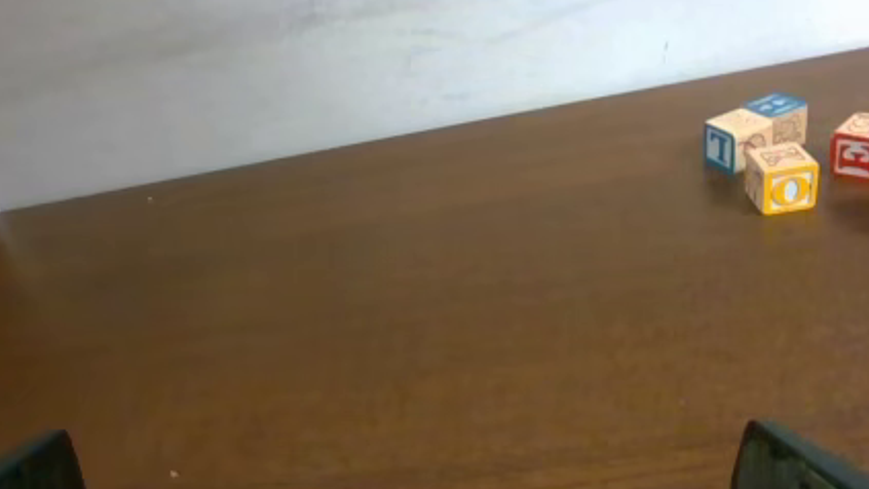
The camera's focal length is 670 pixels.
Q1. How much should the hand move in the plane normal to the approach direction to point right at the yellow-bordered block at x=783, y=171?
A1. 213 millimeters right / 68 millimeters down

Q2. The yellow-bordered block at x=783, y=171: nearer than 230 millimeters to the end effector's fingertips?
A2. nope

